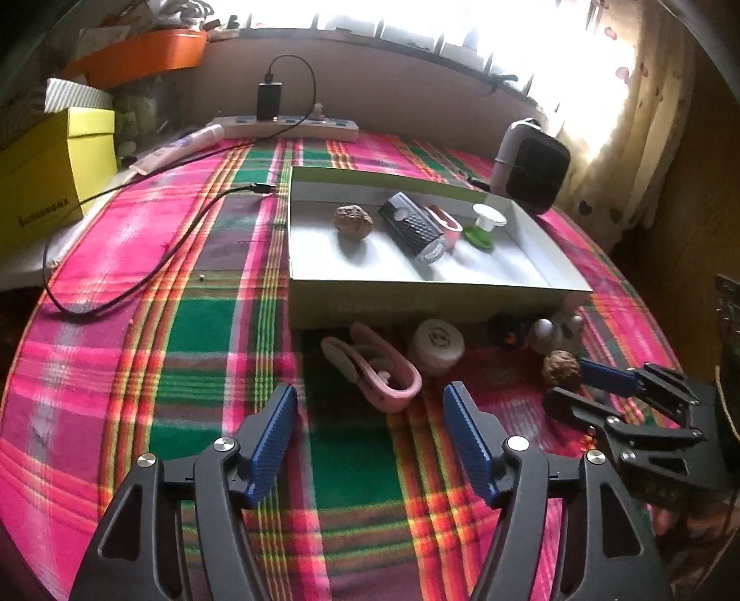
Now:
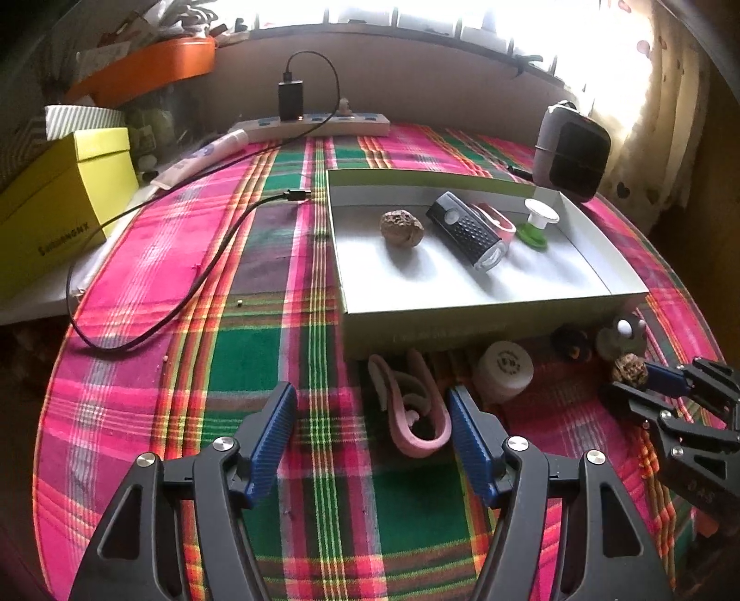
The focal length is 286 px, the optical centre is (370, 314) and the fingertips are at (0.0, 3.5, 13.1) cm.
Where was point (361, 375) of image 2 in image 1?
[304, 343]
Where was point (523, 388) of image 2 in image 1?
[453, 361]
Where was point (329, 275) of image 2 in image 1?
[283, 258]
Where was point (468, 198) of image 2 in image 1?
[420, 200]
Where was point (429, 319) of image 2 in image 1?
[364, 291]
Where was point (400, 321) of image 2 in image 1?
[338, 290]
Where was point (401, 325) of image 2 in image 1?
[338, 295]
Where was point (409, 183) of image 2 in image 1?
[366, 184]
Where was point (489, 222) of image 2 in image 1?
[436, 222]
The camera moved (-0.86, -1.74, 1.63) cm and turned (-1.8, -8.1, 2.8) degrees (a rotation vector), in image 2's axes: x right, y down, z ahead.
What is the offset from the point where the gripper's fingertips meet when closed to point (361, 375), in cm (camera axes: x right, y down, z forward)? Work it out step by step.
Same point in image 1: (304, 343)
Lens distortion: small
With the camera's turn undone = (304, 343) rotated by (1.8, 8.1, -2.8) degrees = (347, 336)
Parallax in y = 336 − 375 = -39 px
Pixels from centre = 336 − 314 = 22 px
Depth = (focal length × move down − pixels from centre × move ahead) / parallax = (286 × (-1.74) − 22 × 1.63) / (-39) = (-497.64 − 35.86) / (-39) = -533.5 / (-39) = 13.7 cm
Right of the camera = (x − centre x) × depth / focal length = (361 − 370) × 13.7 / 286 = -0.4 cm
Down from the camera = (y − centre y) × depth / focal length = (375 − 314) × 13.7 / 286 = 2.9 cm
Offset = (right, down, depth) − fingertips = (-0.4, 2.9, 13.7) − (0.0, 3.5, 13.1) = (-0.4, -0.6, 0.6) cm
Between the fingers? maybe
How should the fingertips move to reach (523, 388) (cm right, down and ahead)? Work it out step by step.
Same point in image 1: (453, 361)
Lens distortion: too large to triangulate
Depth ≈ 11.5 cm
Right of the camera ≈ 7.1 cm
Down from the camera ≈ 3.4 cm
Offset = (right, down, depth) − fingertips = (7.1, 3.4, 11.5) − (0.0, 3.5, 13.1) = (7.1, -0.1, -1.6) cm
Between the fingers? no
